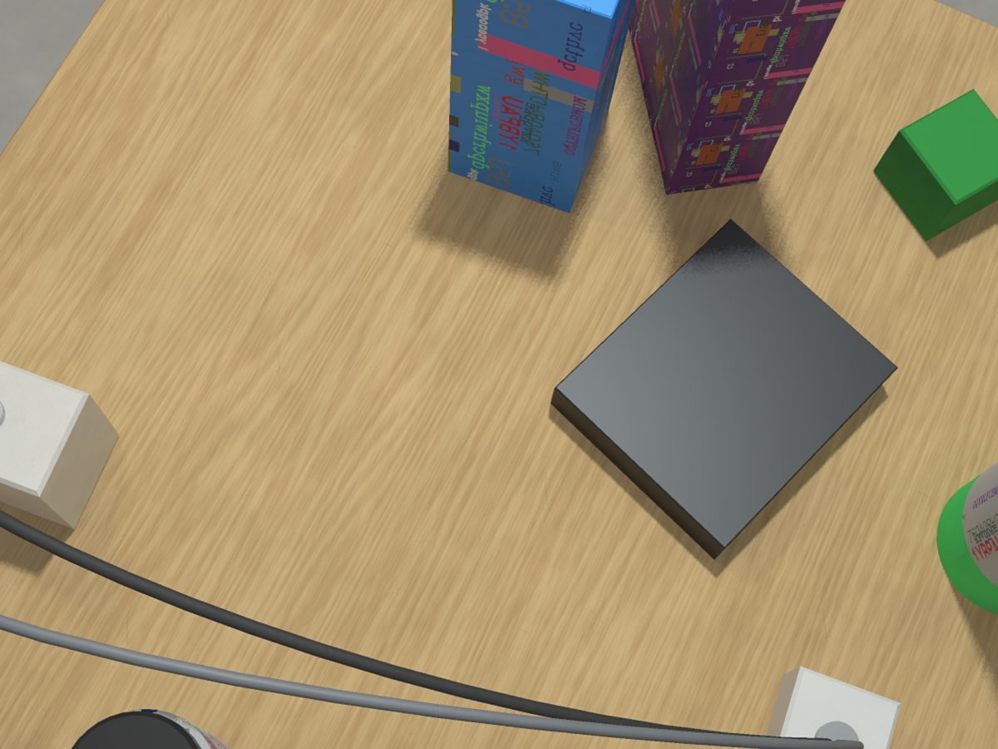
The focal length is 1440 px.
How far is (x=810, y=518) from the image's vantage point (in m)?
0.767

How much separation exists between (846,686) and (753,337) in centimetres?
18.7

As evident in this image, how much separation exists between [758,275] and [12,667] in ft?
1.435

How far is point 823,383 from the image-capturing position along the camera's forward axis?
0.760 metres

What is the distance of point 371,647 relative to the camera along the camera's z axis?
735mm

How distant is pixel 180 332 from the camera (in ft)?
2.571

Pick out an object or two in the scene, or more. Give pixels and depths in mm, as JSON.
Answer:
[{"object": "block", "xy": [944, 165], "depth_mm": 779}]

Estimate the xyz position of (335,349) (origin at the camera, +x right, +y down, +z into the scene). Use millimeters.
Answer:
(-89, -13, 785)

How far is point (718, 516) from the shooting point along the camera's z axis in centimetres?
73.5

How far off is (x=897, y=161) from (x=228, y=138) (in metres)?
0.378

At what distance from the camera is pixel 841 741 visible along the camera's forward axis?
59.2 cm

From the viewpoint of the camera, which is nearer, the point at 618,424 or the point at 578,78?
the point at 578,78

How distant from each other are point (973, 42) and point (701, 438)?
31.6cm

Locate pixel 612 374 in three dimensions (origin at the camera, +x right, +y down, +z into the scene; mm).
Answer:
(60, 0, 757)

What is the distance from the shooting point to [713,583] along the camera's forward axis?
2.471 ft

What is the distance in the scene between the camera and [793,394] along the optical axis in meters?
0.758

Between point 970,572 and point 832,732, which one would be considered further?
point 970,572

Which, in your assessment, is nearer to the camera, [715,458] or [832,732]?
[832,732]
